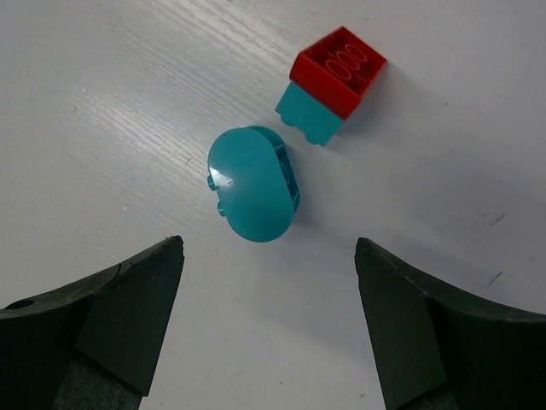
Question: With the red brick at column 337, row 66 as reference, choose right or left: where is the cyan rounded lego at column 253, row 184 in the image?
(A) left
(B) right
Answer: A

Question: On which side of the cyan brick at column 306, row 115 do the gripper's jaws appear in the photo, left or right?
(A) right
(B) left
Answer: B

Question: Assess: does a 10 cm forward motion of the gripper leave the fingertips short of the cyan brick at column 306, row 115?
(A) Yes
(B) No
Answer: B

